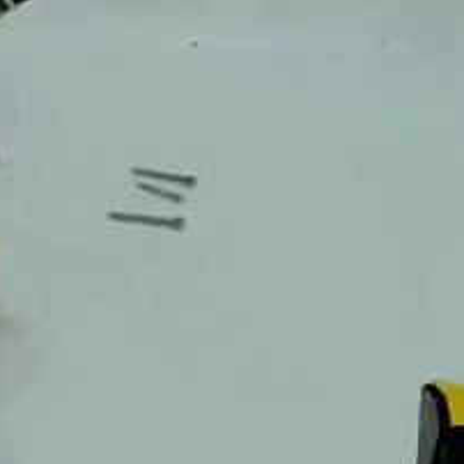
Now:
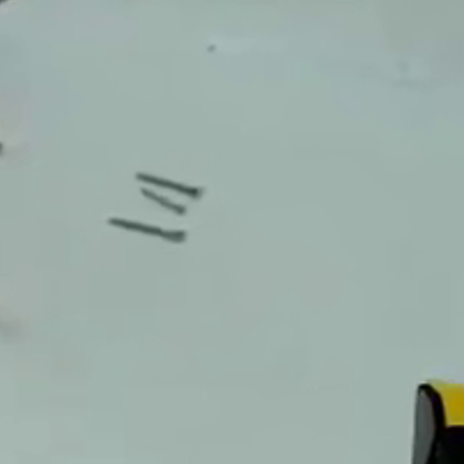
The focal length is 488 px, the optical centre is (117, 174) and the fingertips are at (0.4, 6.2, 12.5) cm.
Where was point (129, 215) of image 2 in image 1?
[126, 208]
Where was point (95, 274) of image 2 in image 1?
[97, 269]
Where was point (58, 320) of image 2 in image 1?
[63, 317]
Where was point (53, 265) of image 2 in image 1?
[55, 264]
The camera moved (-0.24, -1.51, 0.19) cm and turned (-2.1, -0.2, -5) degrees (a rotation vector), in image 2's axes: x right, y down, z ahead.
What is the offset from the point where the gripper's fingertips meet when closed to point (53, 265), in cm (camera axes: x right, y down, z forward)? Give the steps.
In image 1: (55, 264)
Lens distortion: small
Without the rotation = (55, 264) rotated by (2.1, 0.2, 5) degrees = (50, 240)
Shift in y = 240 - 265 = -25 px
Pixels from centre = 240 - 174 = 66 px
Depth = (focal length * move down - pixels from centre * move ahead) / shift = (488 * (-1.51) - 66 * 0.19) / (-25) = (-736.88 - 12.54) / (-25) = -749.42 / (-25) = 30.0 cm
Right of the camera = (x - centre x) * depth / focal length = (53 - 117) * 30.0 / 488 = -3.9 cm
Down from the camera = (y - centre y) * depth / focal length = (265 - 174) * 30.0 / 488 = 5.6 cm
Offset = (right, down, depth) - fingertips = (-3.9, 5.6, 30.0) - (0.4, 6.2, 12.5) = (-4.3, -0.6, 17.5) cm
Between the fingers? no
